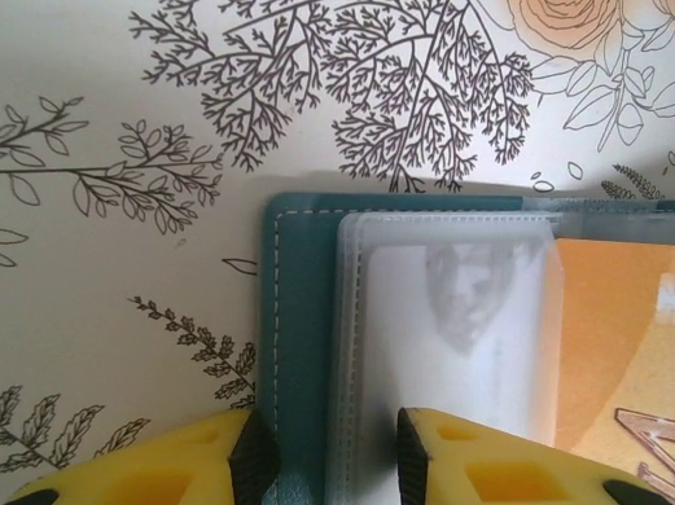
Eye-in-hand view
I want to know how far point (657, 149) is from the camera.
13.0 cm

Could you estimate how far point (360, 394) is from the camera?
9.4 cm

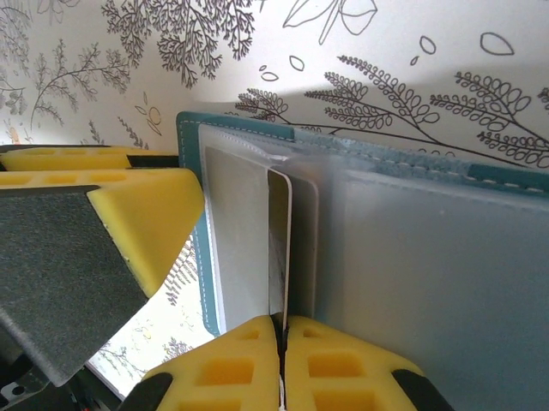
I want to know how far point (150, 187) is from the camera.
9.6 cm

Could you estimate how far point (214, 204) is from the camera?
12.3 cm

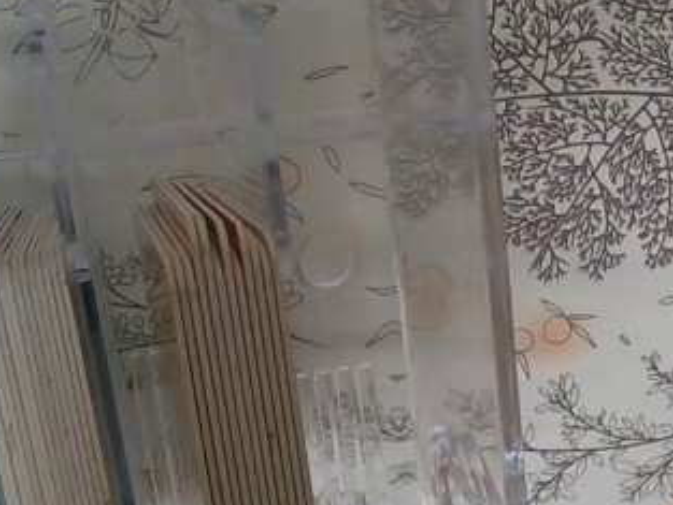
I want to know how far point (295, 402) is from the camera.
8.4 cm

Could you estimate how far point (530, 497) is from the camera?
19.7 cm

